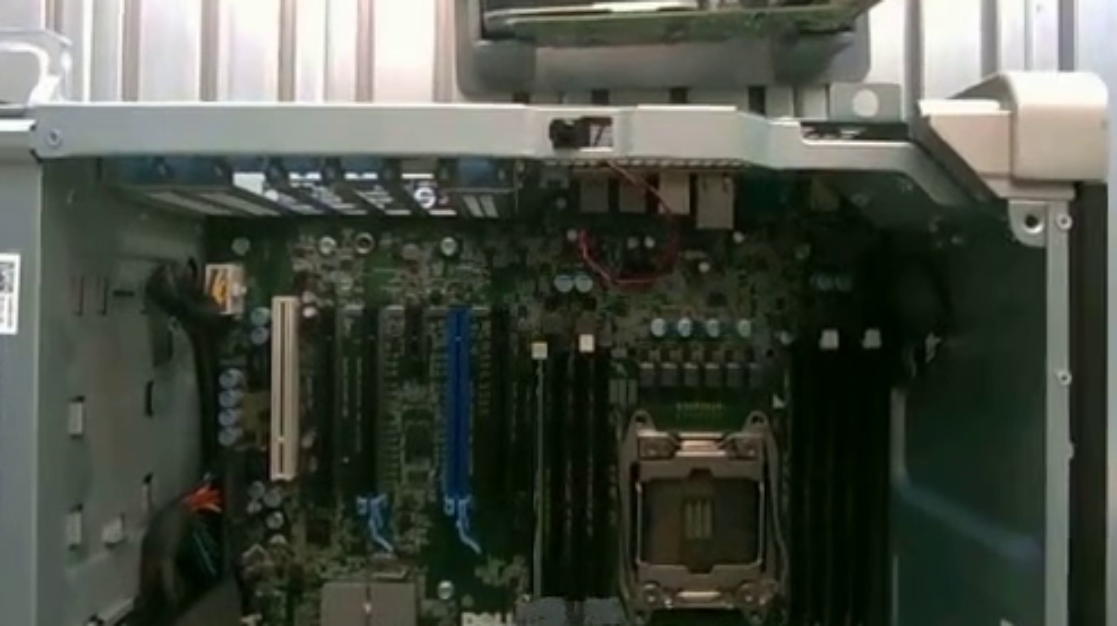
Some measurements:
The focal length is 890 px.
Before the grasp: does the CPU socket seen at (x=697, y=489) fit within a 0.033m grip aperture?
No
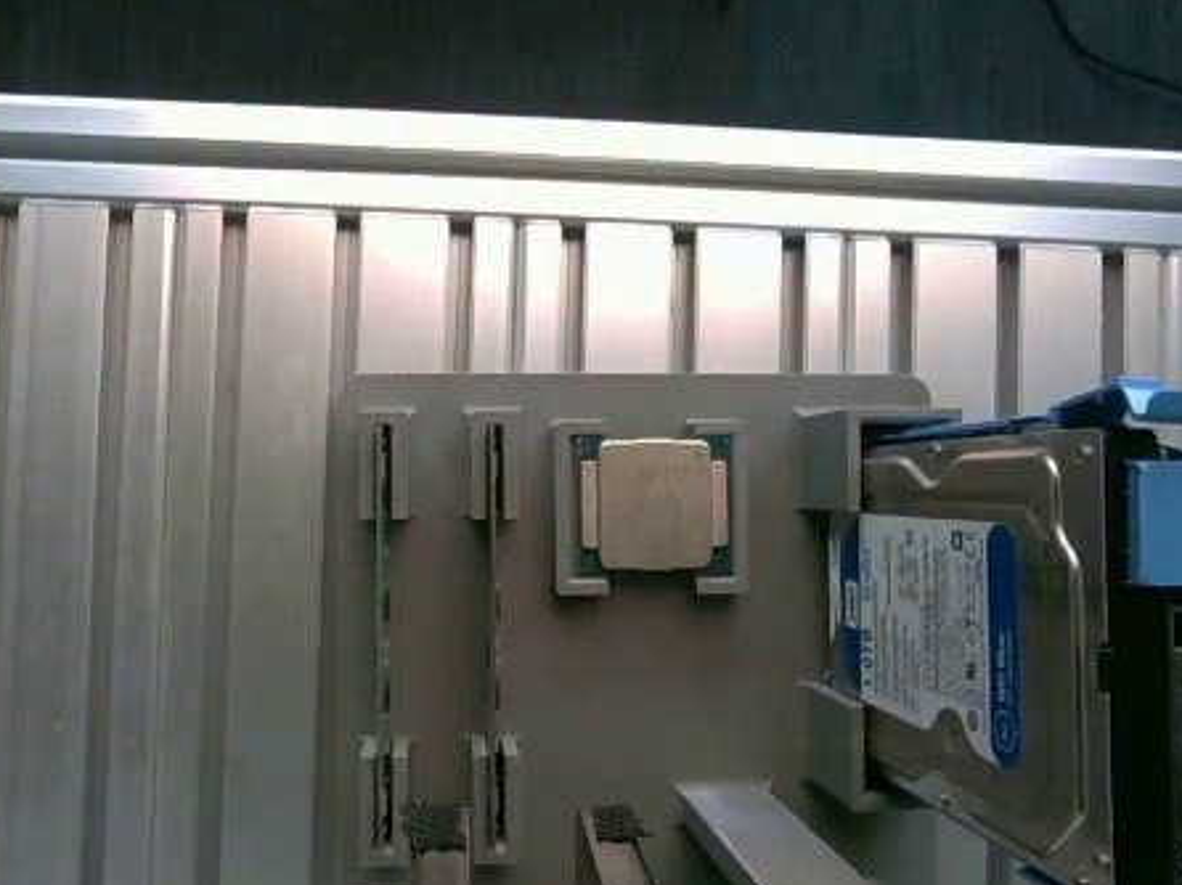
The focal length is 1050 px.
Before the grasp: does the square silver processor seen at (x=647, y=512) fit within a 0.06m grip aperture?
Yes
